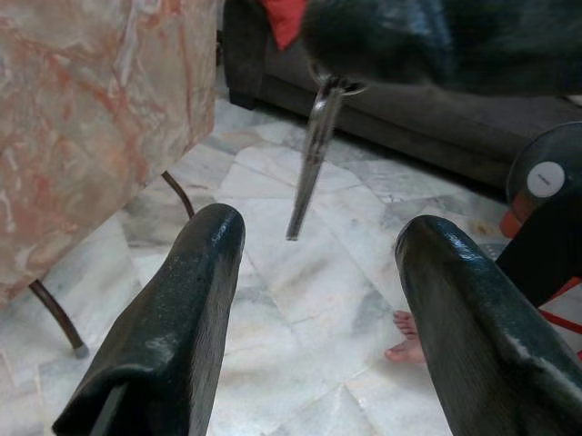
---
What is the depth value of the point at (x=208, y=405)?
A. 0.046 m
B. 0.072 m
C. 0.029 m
B

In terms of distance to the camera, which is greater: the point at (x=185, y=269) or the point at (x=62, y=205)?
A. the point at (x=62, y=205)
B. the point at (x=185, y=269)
A

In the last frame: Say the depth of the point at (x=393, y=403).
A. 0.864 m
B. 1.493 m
A

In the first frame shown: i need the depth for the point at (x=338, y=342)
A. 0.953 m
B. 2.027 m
A

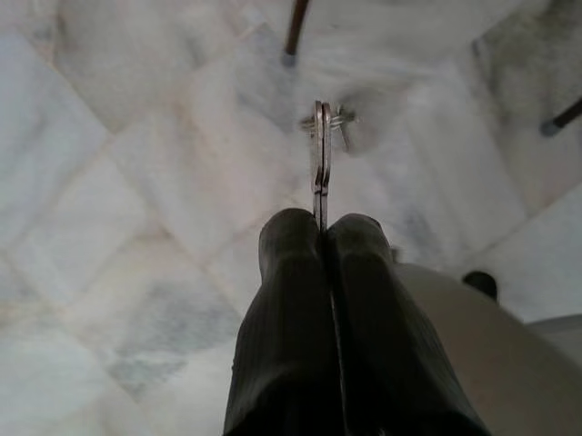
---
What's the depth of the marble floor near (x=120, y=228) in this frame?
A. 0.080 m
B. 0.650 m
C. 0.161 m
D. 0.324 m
B

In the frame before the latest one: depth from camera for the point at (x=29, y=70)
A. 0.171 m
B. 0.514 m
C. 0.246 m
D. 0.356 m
B

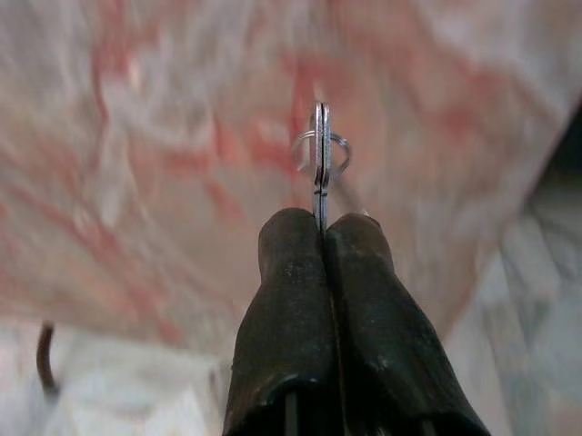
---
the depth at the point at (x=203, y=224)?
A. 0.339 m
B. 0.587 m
A

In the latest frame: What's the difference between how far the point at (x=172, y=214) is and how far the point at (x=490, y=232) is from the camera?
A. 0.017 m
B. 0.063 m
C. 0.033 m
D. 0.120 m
B

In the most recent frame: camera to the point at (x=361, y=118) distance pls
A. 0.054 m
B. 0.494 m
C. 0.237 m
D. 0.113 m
C

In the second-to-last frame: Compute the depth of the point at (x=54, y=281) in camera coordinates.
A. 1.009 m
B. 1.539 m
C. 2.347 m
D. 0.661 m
D

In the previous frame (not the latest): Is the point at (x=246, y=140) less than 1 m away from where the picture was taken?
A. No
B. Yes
B

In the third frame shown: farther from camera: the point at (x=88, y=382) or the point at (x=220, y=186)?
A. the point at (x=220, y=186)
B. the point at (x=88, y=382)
B

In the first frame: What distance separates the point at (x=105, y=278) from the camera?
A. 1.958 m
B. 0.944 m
B

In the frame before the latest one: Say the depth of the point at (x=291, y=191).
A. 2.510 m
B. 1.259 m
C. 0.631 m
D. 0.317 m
C

